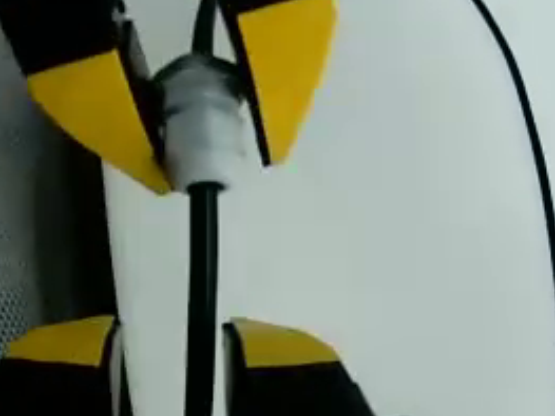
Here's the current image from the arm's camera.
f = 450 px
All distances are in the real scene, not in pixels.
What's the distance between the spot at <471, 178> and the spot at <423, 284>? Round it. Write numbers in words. eight centimetres
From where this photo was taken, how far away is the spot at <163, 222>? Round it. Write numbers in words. nineteen centimetres
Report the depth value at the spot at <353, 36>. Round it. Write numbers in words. twenty-seven centimetres
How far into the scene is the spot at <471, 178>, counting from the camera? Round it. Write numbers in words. twenty-seven centimetres
